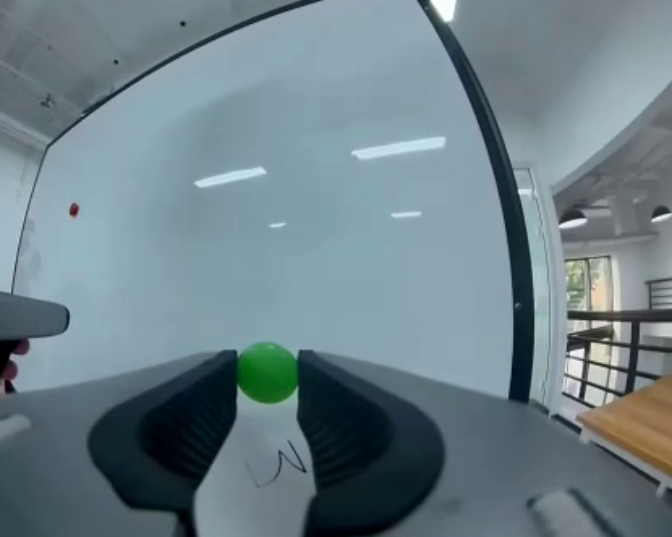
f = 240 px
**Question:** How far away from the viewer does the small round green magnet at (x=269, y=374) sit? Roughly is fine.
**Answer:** 11 cm

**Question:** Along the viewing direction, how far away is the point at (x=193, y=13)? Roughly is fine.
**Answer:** 120 cm

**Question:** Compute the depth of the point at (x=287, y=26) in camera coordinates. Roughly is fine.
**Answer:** 26 cm

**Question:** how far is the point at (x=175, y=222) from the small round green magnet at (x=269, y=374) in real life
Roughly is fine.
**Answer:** 25 cm

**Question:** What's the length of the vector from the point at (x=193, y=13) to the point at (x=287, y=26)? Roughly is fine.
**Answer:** 235 cm

